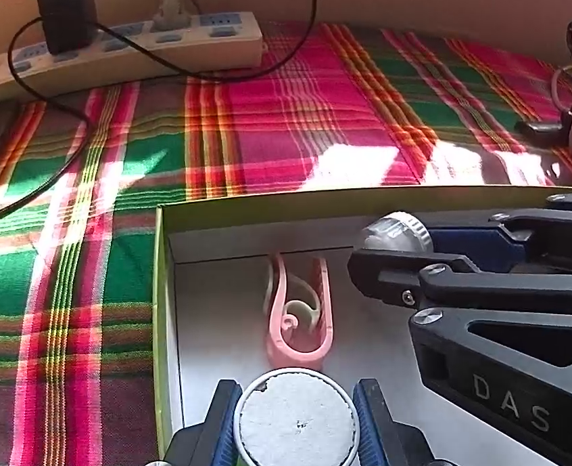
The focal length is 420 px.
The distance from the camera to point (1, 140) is 228mm.
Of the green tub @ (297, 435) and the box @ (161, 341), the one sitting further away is the box.
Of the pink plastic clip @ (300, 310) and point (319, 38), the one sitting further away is point (319, 38).
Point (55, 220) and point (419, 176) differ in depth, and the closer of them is point (55, 220).
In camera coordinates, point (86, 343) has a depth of 147mm.
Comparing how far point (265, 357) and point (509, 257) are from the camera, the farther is point (265, 357).
